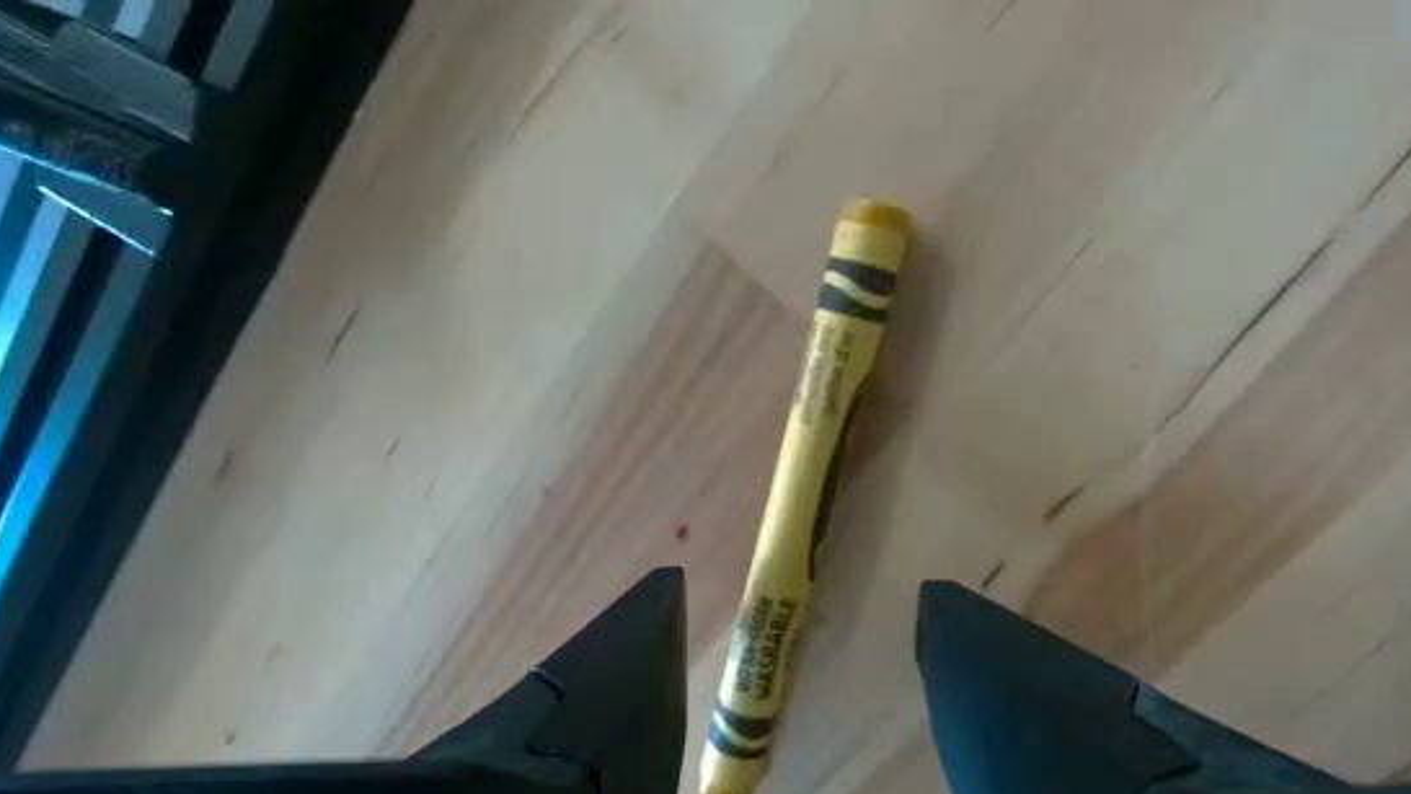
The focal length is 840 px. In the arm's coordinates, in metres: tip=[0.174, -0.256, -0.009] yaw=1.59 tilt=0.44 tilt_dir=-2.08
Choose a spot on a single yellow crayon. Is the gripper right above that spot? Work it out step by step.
Single yellow crayon: at (794, 492)
Spot straight below the gripper: (834, 602)
Offset right in the image ≈ -0.005 m
Offset up in the image ≈ 0.015 m
Image right, in the arm's axes = (cos(yaw), sin(yaw)) = (cos(1.59), sin(1.59)) = (-0.019, 1.000)
Image up, in the arm's axes = (-sin(yaw), cos(yaw)) = (-1.000, -0.019)
Move = offset right × image right + offset up × image up = -0.005 × (-0.019, 1.000) + 0.015 × (-1.000, -0.019) = (-0.015, -0.005) m
Target = tip + move = (0.174, -0.256) + (-0.015, -0.005) = (0.159, -0.261) m
Length of the move = √((-0.015)² + (-0.005)²) = 0.016 m
Lined up (within 0.02 m)? 0.016 < 0.02, so yes
